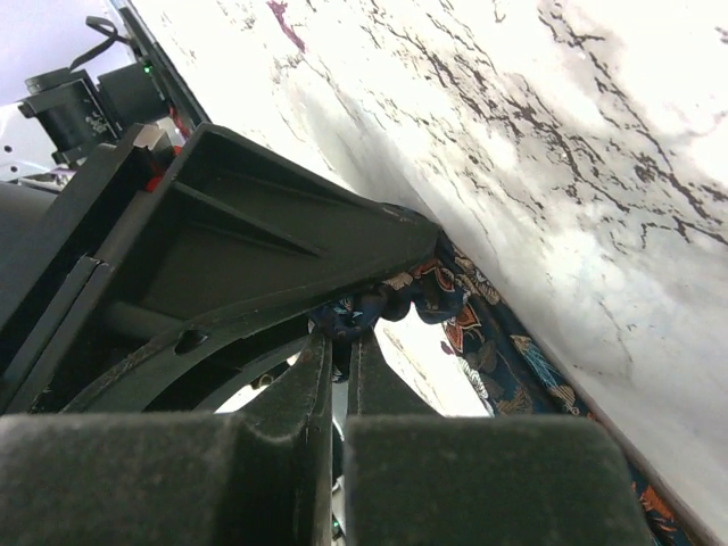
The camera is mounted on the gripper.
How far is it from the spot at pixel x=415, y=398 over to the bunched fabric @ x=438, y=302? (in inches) 2.7
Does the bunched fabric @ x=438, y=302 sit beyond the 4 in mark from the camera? Yes
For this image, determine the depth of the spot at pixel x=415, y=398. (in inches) 3.4
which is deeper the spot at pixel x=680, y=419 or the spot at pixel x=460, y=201 spot at pixel x=460, y=201
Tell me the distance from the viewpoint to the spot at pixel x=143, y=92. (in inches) 18.8
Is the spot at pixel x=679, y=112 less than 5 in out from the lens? Yes
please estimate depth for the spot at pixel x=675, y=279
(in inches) 3.2
